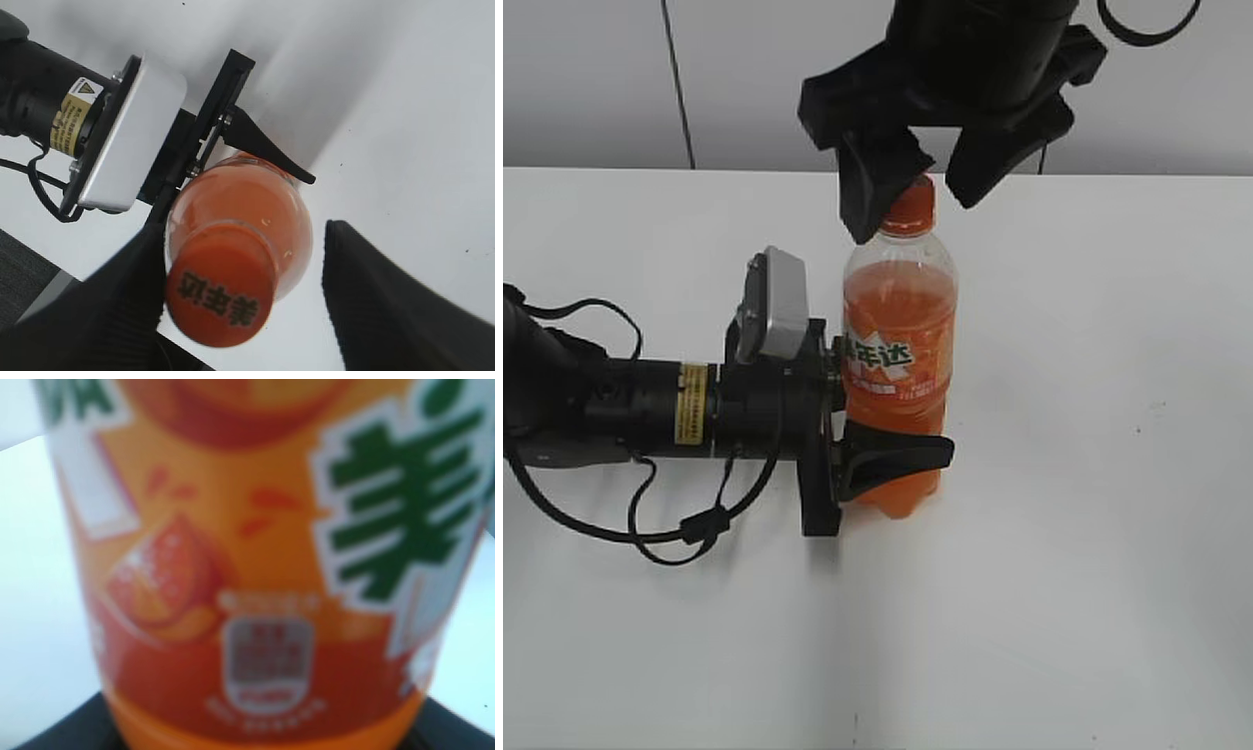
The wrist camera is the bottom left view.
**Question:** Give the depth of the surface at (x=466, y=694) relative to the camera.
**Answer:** 7.2 inches.

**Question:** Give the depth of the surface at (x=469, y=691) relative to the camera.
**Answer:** 7.3 inches.

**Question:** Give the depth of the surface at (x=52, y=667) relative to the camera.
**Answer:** 7.8 inches.

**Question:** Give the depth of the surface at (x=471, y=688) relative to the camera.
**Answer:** 7.3 inches.

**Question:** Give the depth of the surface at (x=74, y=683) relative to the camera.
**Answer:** 7.5 inches.

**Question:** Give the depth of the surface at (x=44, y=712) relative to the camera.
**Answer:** 7.0 inches.

